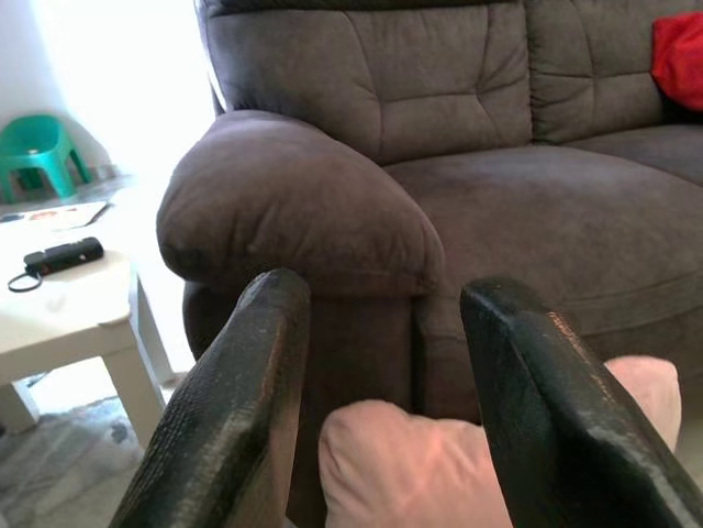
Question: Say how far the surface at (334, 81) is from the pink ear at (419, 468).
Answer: 0.706 m

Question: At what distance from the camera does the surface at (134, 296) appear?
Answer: 0.706 m

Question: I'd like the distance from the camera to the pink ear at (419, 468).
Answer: 0.433 m

